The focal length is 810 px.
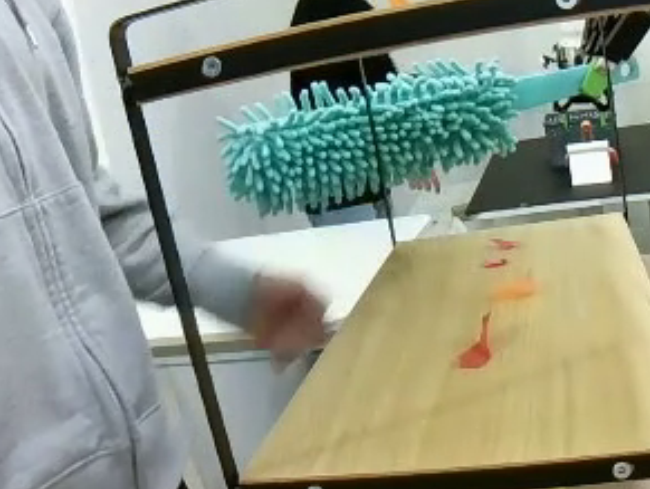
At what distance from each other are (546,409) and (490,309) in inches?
5.65

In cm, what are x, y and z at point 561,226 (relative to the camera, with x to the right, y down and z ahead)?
(18.9, -1.5, 63.1)

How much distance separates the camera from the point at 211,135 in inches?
102.43

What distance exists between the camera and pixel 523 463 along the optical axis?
0.306 meters

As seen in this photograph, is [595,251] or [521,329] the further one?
[595,251]

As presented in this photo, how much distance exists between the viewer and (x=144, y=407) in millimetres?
628

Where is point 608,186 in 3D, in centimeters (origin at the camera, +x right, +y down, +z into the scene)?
(69.2, -14.7, 190.1)

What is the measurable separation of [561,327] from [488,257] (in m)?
0.163

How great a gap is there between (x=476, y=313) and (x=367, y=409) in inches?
4.94

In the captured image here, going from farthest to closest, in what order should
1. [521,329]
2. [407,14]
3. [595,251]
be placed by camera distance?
[595,251]
[521,329]
[407,14]

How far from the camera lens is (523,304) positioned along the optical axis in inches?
18.91

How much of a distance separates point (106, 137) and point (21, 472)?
1585 millimetres

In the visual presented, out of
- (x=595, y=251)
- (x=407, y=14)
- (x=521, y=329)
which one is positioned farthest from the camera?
(x=595, y=251)

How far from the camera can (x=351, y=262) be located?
129.3cm

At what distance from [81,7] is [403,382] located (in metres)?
1.807

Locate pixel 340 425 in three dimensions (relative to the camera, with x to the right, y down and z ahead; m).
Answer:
(0.007, 0.085, 0.375)

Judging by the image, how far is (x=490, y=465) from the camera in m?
0.309

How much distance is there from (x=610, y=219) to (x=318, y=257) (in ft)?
2.573

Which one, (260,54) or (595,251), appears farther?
(595,251)

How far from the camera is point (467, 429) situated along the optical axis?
0.342 meters

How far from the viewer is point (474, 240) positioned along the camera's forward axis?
2.117ft

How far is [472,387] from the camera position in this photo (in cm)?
38.5

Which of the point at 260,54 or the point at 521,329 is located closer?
the point at 260,54
